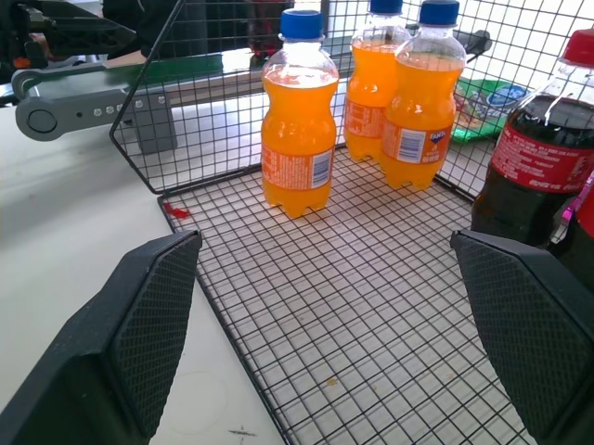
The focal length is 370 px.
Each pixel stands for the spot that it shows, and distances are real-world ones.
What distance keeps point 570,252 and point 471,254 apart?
7.60 inches

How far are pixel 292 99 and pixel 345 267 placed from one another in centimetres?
13.7

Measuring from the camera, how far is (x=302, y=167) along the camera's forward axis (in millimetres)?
297

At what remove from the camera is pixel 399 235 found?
325 mm

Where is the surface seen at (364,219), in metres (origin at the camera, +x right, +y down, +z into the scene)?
(0.067, -0.002, 0.341)

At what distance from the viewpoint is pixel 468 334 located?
244mm

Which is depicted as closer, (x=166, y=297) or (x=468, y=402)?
(x=166, y=297)

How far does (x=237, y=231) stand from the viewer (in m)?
0.324

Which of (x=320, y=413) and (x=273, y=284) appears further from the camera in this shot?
(x=273, y=284)

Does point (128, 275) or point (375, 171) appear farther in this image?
point (375, 171)

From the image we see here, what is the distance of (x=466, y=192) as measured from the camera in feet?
1.210

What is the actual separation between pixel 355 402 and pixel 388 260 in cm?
12.4

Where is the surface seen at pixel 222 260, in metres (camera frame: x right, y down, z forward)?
(-0.057, 0.032, 0.296)

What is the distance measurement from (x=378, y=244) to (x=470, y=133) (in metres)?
0.241

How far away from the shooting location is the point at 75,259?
0.968 ft

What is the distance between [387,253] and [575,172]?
139 millimetres

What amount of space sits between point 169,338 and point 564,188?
0.266 metres

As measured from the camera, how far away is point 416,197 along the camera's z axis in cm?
37.0

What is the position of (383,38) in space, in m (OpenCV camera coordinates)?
(0.085, -0.170, 0.336)

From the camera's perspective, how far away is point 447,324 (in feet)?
0.822

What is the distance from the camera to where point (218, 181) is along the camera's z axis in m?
0.384

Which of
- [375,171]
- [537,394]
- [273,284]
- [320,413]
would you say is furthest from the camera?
[375,171]

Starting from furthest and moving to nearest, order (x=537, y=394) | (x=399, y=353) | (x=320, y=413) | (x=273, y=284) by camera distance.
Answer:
(x=273, y=284)
(x=399, y=353)
(x=320, y=413)
(x=537, y=394)
